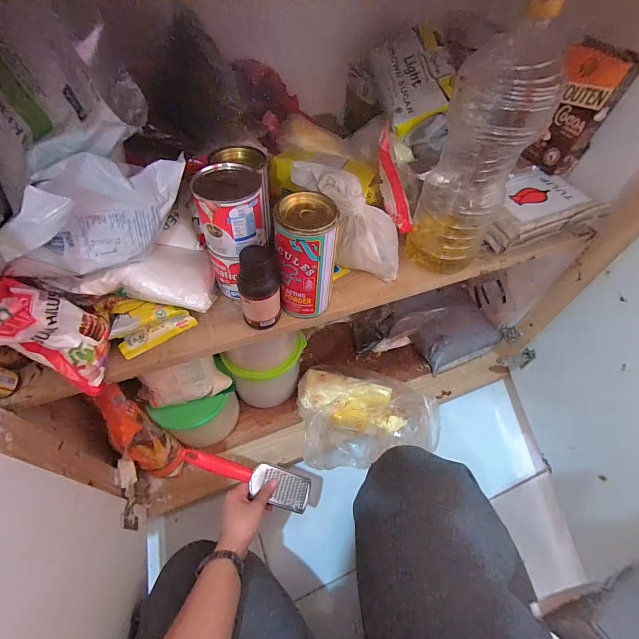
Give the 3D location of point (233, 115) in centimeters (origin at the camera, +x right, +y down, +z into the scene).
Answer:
(-13.7, -32.6, 52.9)

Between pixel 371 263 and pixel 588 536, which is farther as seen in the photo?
pixel 588 536

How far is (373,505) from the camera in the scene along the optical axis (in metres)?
0.488

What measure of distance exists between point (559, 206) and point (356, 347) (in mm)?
513

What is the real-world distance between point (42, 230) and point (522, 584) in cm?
61.8

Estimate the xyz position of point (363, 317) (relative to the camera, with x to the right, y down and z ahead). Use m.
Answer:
(0.113, -0.005, 0.849)

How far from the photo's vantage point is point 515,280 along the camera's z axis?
75.4 centimetres

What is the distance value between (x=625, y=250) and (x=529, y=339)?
269mm

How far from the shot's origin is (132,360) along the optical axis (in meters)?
0.393

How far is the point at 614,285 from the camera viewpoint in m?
0.549

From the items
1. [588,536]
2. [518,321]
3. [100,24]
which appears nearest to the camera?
[100,24]

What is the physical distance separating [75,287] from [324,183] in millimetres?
326

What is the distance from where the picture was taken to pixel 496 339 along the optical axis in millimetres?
831

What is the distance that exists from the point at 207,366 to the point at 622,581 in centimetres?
53.1

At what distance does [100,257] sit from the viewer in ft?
1.138

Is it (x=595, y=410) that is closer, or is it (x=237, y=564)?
(x=237, y=564)

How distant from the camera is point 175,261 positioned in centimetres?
42.0

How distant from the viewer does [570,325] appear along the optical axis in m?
0.635

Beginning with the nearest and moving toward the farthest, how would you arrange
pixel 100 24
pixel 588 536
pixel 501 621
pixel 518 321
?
pixel 100 24 < pixel 501 621 < pixel 588 536 < pixel 518 321

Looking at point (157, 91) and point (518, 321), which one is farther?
point (518, 321)

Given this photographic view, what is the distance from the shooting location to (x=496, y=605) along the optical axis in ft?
1.155

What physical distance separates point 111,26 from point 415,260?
0.462 metres

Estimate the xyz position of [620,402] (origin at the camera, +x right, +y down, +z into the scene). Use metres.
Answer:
(0.489, 0.135, 0.538)
